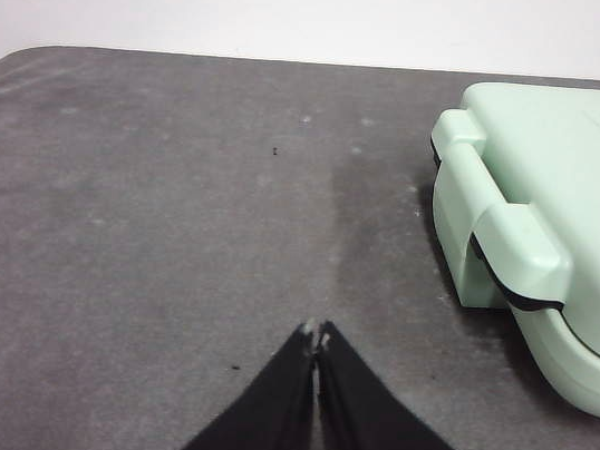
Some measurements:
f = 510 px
- Could you figure out which of pixel 544,143 and pixel 131,401 is farther away?
a. pixel 131,401
b. pixel 544,143
- b.
- Could you figure out which of pixel 574,291 and pixel 95,346 is farther away?
a. pixel 95,346
b. pixel 574,291
- a.
- Could you figure out which of pixel 48,75 and pixel 378,54 is farther away?
a. pixel 378,54
b. pixel 48,75
- a.
- Can you tell if pixel 428,432 is more than 14 cm away from the camera?
a. No
b. Yes
- a.
- What distance is there between pixel 544,143 and pixel 574,291?
a. 12 cm
b. 24 cm
- a.
- How long would a straight line from pixel 428,432 to pixel 131,401 be?
a. 20 cm
b. 30 cm
- a.
- Between pixel 95,346 and pixel 378,54, what's the distance?
a. 56 cm
b. 27 cm
- a.
